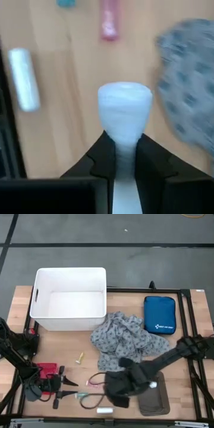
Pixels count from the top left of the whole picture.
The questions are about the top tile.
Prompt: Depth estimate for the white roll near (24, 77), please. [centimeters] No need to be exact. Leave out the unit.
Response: 23

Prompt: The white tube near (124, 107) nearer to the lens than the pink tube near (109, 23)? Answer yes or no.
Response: yes

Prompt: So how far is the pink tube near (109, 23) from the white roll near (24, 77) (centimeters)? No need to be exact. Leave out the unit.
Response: 12

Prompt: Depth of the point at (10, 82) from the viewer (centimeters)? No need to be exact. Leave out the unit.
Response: 26

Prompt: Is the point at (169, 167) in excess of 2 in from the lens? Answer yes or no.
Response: yes

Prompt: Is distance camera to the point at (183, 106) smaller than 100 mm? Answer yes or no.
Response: no

